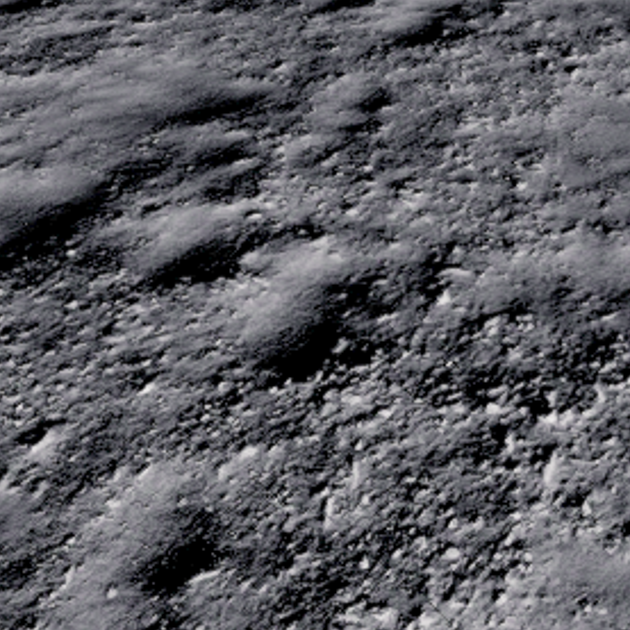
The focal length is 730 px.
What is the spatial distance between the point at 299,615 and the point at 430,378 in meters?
1.46

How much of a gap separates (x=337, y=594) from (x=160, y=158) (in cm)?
374

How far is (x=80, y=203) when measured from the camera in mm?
5346

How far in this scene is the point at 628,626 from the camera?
2832 millimetres

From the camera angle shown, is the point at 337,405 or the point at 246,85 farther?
the point at 246,85

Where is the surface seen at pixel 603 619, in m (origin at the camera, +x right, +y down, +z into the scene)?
(1.22, 1.29, 2.87)

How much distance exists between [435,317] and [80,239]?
242 centimetres

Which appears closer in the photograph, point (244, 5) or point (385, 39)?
point (385, 39)

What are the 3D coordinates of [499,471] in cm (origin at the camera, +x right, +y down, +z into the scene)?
(91, 78, 345)

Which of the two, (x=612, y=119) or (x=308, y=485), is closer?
(x=308, y=485)

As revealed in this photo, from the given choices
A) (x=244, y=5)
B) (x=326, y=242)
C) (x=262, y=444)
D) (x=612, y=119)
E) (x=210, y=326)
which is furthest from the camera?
(x=244, y=5)

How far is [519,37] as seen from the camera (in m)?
6.80

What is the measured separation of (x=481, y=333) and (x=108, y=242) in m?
2.52

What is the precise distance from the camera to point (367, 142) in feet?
18.6

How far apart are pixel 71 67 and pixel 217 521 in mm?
4985

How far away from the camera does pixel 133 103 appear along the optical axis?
6.35 meters

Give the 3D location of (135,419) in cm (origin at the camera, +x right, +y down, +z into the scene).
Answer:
(-91, 56, 390)

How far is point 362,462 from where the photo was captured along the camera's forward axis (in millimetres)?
3563

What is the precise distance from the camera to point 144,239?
4995 mm

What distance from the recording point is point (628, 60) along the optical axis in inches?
250

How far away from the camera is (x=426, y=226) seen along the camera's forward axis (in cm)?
488

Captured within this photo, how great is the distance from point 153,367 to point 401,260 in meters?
1.65

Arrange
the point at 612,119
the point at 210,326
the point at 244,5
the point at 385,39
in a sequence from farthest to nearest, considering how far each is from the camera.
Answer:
the point at 244,5 → the point at 385,39 → the point at 612,119 → the point at 210,326
